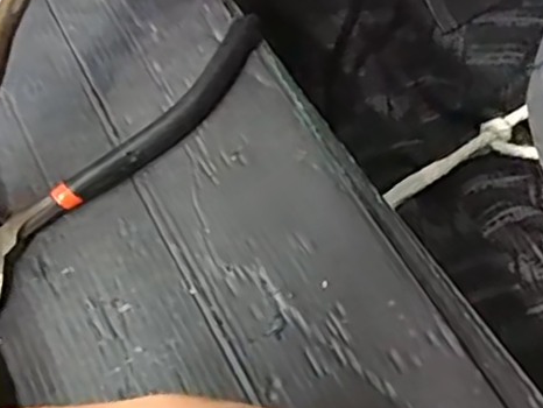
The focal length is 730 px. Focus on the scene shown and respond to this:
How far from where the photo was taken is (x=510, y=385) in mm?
241

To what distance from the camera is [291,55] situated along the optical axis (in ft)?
1.48

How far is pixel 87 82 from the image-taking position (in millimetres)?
287

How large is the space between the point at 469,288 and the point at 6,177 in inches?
9.88

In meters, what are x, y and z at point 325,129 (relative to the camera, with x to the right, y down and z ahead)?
(0.020, -0.028, 0.281)

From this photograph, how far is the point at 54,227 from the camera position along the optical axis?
25.8cm

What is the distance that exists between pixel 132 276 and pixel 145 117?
0.07 metres

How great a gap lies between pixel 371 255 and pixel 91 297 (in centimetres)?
9.7

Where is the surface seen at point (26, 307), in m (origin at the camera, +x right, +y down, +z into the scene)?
(-0.085, 0.036, 0.247)

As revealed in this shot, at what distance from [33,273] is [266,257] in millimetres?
83

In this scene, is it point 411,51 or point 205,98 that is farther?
point 411,51

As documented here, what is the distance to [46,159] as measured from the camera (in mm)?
270

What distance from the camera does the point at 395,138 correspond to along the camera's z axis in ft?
1.48

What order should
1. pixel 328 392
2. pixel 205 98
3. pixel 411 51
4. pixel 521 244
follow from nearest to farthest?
pixel 328 392, pixel 205 98, pixel 521 244, pixel 411 51

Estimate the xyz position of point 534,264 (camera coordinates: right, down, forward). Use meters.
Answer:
(0.135, 0.031, 0.397)

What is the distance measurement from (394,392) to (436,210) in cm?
22.1

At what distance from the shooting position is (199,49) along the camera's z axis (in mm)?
292

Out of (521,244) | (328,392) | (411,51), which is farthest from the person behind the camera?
(411,51)

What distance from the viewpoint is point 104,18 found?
0.979ft

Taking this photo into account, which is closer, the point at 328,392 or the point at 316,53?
the point at 328,392

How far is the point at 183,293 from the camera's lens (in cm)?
24.9

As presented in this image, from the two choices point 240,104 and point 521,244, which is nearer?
point 240,104

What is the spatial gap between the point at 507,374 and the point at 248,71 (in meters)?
0.14
